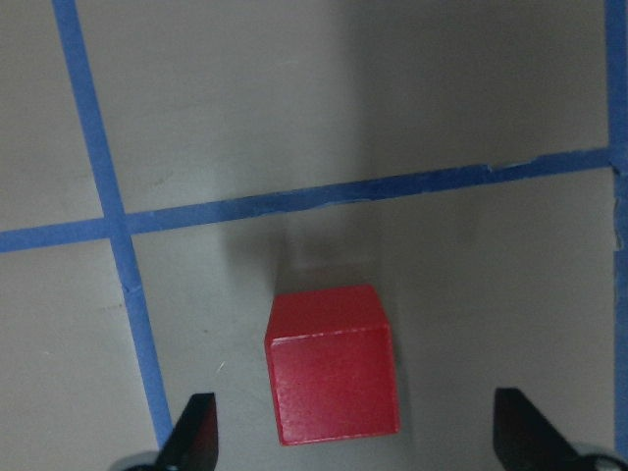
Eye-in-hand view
Q1. How far are the pincers' tips from the red block at x=334, y=368 in centimeters? Just the number.
A1. 2.0

